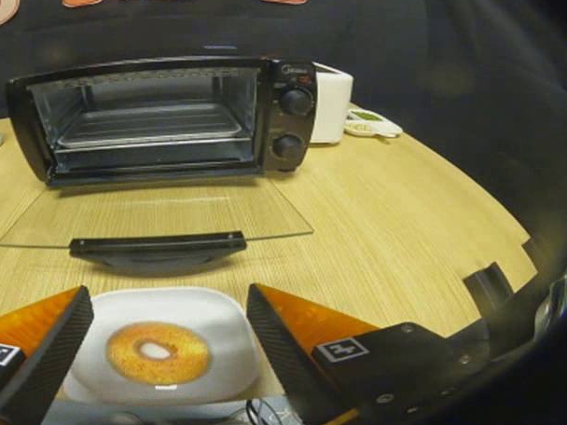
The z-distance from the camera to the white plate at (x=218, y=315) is 230 millimeters.
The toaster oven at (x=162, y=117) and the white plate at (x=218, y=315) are 350 millimeters apart.
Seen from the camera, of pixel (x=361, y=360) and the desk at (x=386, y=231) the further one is the desk at (x=386, y=231).
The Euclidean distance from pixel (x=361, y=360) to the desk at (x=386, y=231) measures 302 millimeters.
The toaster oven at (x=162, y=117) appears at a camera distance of 419 millimeters.
